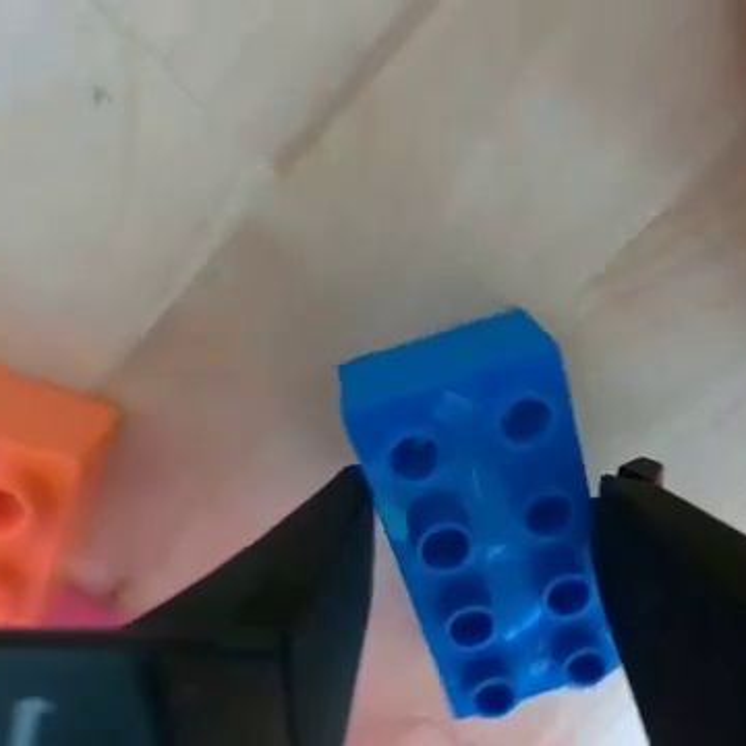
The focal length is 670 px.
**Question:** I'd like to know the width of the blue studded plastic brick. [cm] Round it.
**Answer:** 3cm

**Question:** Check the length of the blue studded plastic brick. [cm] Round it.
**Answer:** 6cm

